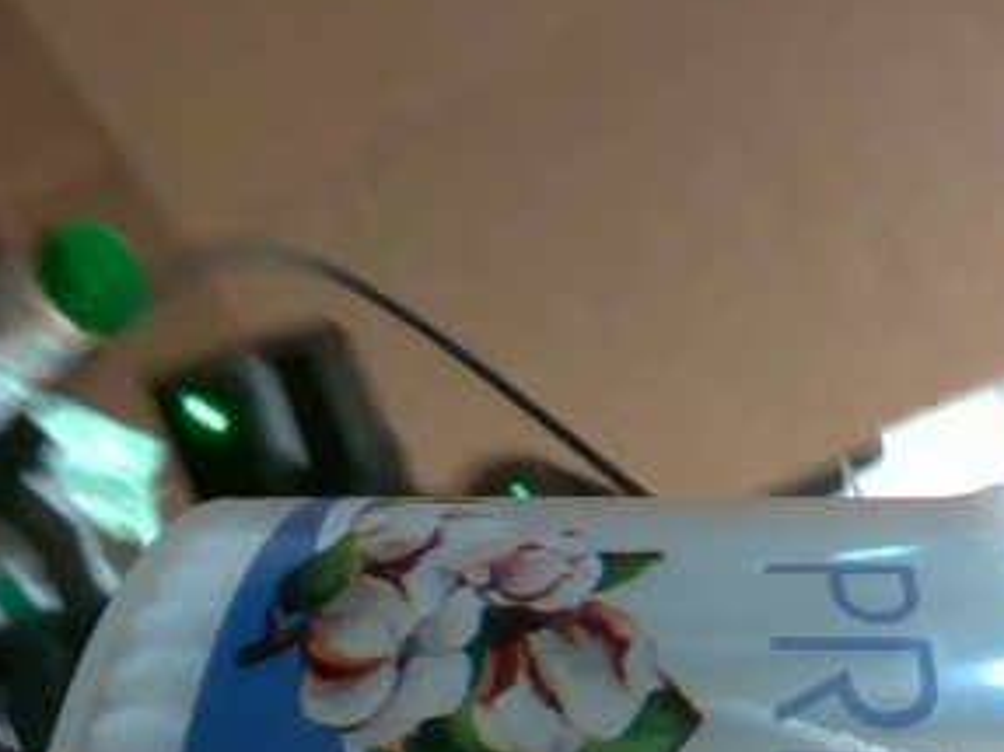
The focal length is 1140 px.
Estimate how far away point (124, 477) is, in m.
0.67
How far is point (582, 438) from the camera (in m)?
0.94
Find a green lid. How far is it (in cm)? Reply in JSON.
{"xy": [92, 281], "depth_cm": 61.4}
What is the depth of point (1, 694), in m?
0.36
